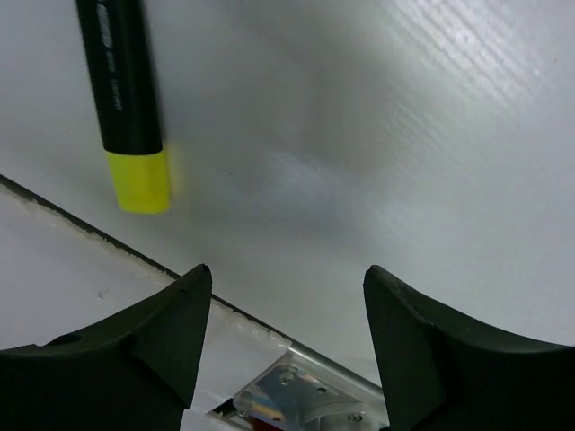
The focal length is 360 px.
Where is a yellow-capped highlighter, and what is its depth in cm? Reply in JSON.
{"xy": [112, 26], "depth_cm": 13.1}
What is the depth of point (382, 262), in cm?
19.2
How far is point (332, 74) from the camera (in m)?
0.142
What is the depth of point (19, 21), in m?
0.145
